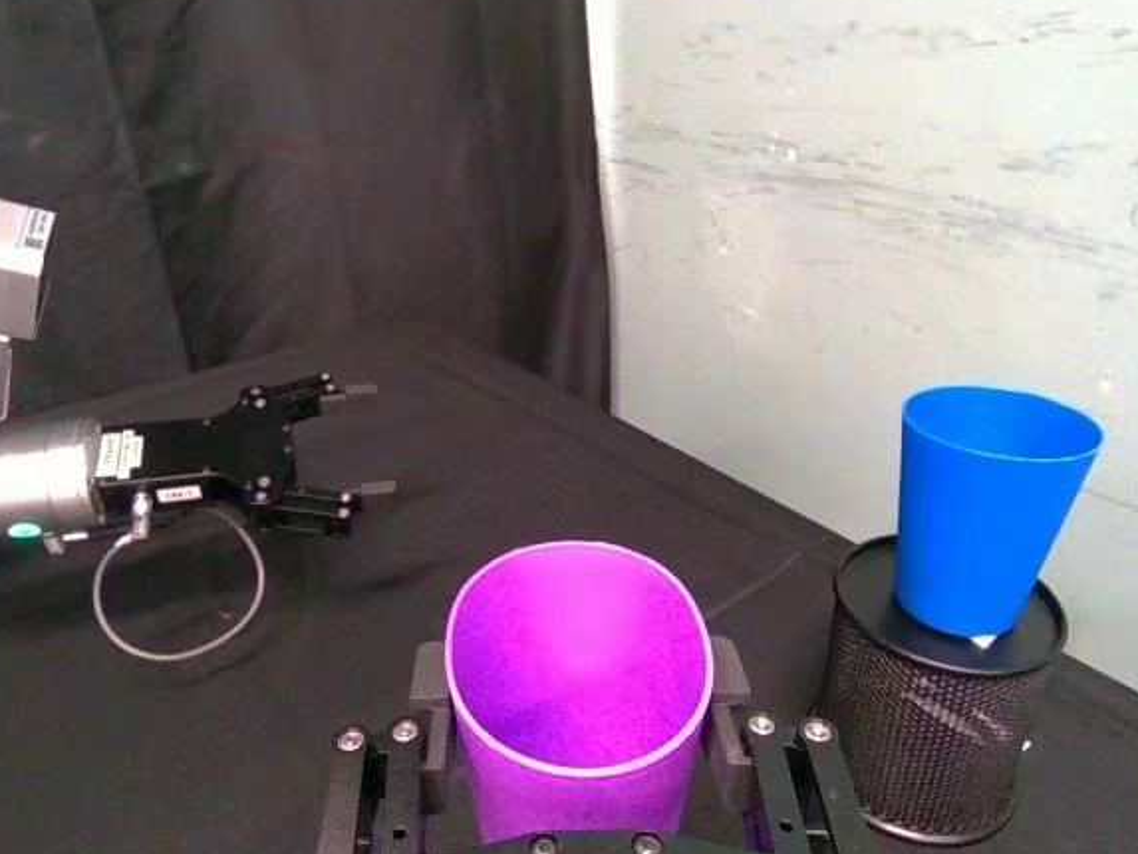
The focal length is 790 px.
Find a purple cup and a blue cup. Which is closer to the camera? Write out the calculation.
Purple cup: at (580, 664), depth ~ 17.4 cm
Blue cup: at (994, 461), depth ~ 25.3 cm
Depths: 17.4 < 25.3
Closer: purple cup
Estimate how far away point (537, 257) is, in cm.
99.7
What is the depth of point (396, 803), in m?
0.13
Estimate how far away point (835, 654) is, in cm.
32.7
